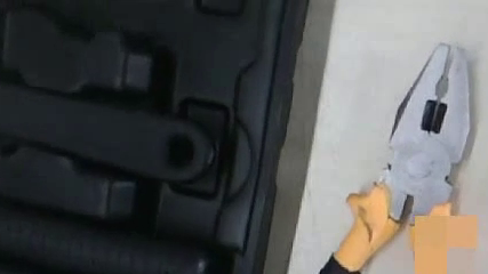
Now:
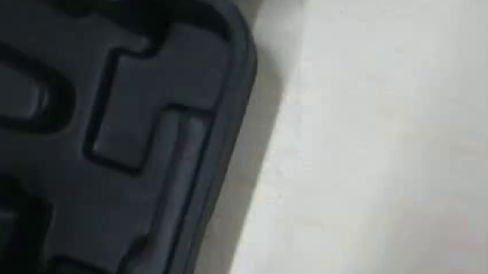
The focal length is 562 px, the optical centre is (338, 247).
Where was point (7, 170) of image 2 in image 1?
[139, 33]
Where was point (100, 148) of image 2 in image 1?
[207, 2]
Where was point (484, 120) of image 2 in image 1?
out of view
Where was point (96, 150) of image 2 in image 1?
[204, 3]
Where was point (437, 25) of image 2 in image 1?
out of view
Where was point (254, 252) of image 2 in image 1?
[342, 73]
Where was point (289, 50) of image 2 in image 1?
out of view
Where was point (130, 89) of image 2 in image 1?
out of view
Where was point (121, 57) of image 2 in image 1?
out of view
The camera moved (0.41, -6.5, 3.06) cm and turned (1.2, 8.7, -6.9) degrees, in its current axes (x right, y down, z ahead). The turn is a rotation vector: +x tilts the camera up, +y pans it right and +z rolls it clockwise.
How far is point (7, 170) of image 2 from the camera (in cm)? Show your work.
Same point in image 1: (139, 33)
Lens distortion: small
Corrected for the turn = (139, 33) rotated by (-1.2, -8.7, 6.9) degrees = (68, 4)
Shift in y = 4 − 170 = -166 px
Pixels from centre = 4 − 247 = -243 px
Depth = (focal length × move down − pixels from centre × move ahead) ÷ shift = (562 × (-6.5) − (-243) × 3.06) ÷ (-166) = (-3653 − (-743.58)) ÷ (-166) = -2909.42 ÷ (-166) = 17.5 cm
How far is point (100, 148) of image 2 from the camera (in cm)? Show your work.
Same point in image 1: (207, 2)
Lens distortion: small
Corrected for the turn = (207, 2) rotated by (-1.2, -8.7, 6.9) degrees = (146, -14)
Shift in y = -14 − 148 = -162 px
Pixels from centre = -14 − 247 = -261 px
Depth = (focal length × move down − pixels from centre × move ahead) ÷ shift = (562 × (-6.5) − (-261) × 3.06) ÷ (-162) = (-3653 − (-798.66)) ÷ (-162) = -2854.34 ÷ (-162) = 17.6 cm
